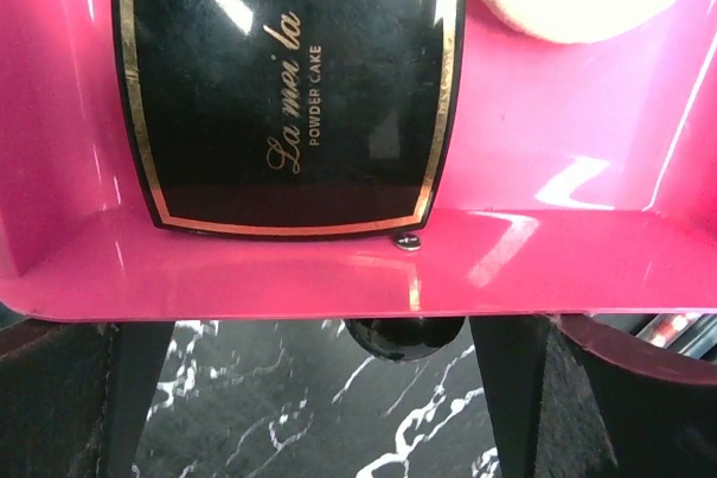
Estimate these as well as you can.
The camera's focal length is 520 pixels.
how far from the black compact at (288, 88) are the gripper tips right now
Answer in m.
0.065m.
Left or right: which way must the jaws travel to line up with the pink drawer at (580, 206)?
Right.
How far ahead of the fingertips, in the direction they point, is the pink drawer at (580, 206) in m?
0.006m.
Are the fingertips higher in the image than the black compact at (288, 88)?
No.
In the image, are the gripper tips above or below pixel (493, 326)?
Above.
